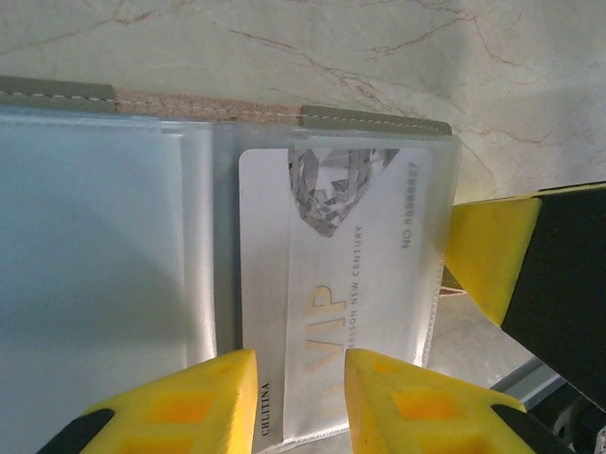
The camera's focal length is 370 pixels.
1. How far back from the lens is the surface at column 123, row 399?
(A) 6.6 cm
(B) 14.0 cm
(A) 6.6 cm
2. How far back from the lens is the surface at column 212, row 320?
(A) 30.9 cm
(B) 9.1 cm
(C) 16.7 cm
(B) 9.1 cm
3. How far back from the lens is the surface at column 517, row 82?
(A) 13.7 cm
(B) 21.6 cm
(A) 13.7 cm
